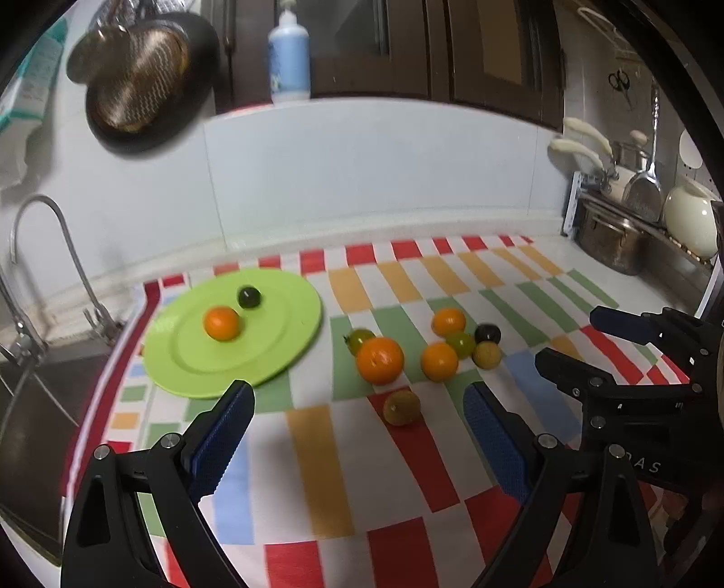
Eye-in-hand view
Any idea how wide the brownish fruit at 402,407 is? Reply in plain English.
To fit around the brownish fruit at 402,407, the fingers should spread 2.9 centimeters.
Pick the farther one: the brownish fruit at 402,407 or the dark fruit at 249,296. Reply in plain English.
Of the brownish fruit at 402,407 and the dark fruit at 249,296, the more distant from the viewpoint is the dark fruit.
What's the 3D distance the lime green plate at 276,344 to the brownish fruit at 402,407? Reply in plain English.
The distance separating the lime green plate at 276,344 and the brownish fruit at 402,407 is roughly 14.0 centimeters.
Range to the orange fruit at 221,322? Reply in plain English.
In camera coordinates, the orange fruit at 221,322 has a depth of 26.2 centimeters.
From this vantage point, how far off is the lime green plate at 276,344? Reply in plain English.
Relative to the camera, the lime green plate at 276,344 sits at a depth of 26.7 centimeters.
